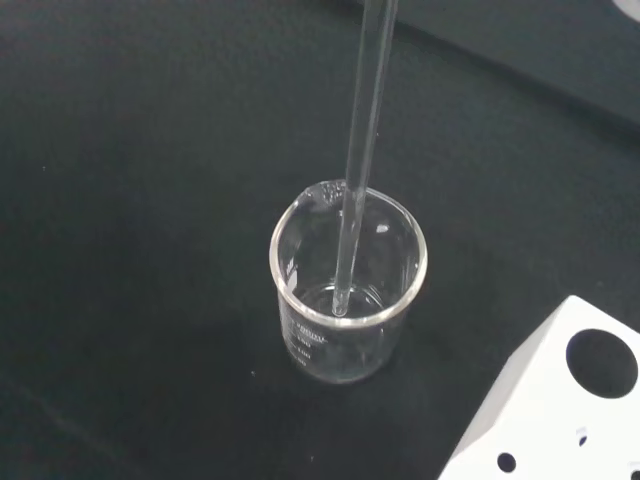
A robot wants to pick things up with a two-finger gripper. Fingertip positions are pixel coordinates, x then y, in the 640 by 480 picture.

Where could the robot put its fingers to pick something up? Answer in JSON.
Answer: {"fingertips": [[251, 262], [439, 291]]}

